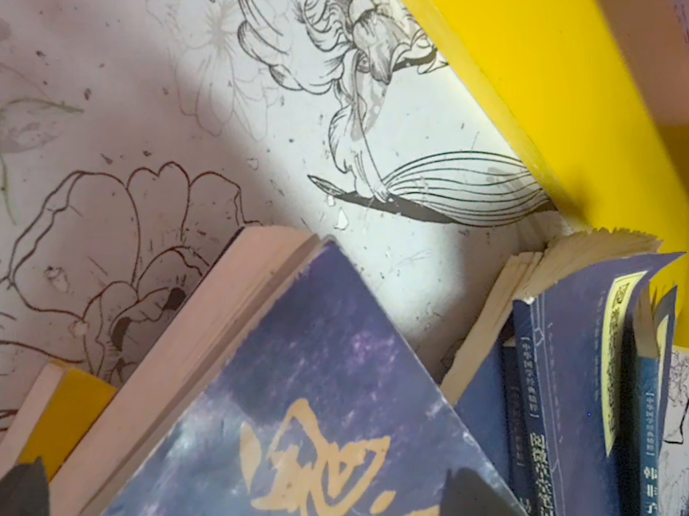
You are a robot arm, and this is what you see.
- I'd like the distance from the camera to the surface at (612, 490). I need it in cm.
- Its depth is about 33.2 cm.
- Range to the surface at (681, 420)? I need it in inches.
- 23.1 in from the camera.
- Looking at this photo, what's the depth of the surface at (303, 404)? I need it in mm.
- It's about 133 mm away.
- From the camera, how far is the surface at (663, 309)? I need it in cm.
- That's 38.8 cm.
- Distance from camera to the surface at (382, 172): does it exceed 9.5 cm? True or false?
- true
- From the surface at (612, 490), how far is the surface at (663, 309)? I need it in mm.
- About 118 mm apart.
